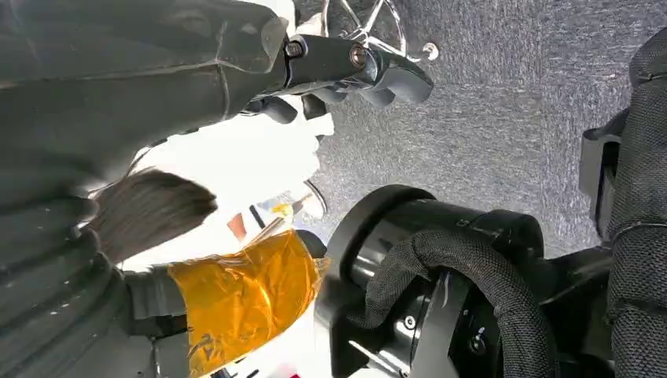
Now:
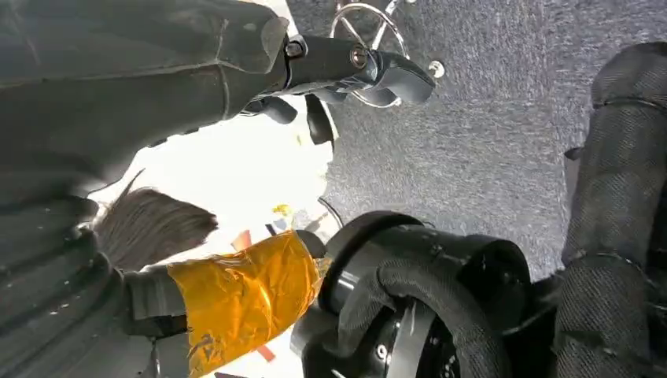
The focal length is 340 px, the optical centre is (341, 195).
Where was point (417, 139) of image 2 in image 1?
[406, 122]
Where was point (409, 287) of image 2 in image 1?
[446, 258]
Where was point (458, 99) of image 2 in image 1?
[450, 83]
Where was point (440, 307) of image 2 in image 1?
[481, 277]
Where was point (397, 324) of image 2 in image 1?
[424, 296]
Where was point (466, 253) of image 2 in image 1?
[496, 226]
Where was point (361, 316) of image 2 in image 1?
[392, 287]
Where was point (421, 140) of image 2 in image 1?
[410, 123]
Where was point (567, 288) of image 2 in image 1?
[619, 259]
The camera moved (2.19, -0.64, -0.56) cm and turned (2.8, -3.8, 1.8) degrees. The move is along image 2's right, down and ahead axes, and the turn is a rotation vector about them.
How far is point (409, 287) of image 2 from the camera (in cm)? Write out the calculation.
Match in image 1: (446, 258)
Lens distortion: small
Corrected for the turn = (446, 258) rotated by (-2.8, 3.8, -1.8) degrees = (475, 273)
Parallax in x = 475 - 409 = 66 px
Pixels from centre = 475 - 341 = 134 px
Depth = (focal length × move right - pixels from centre × move ahead) / parallax = (340 × 2.19 - 134 × (-0.56)) / 66 = (744.6 - (-75.04)) / 66 = 819.64 / 66 = 12.4 cm
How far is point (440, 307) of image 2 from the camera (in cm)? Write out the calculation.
Match in image 1: (481, 277)
Lens distortion: small
Corrected for the turn = (481, 277) rotated by (-2.8, 3.8, -1.8) degrees = (513, 293)
Parallax in x = 513 - 440 = 73 px
Pixels from centre = 513 - 341 = 172 px
Depth = (focal length × move right - pixels from centre × move ahead) / parallax = (340 × 2.19 - 172 × (-0.56)) / 73 = (744.6 - (-96.32)) / 73 = 840.92 / 73 = 11.5 cm
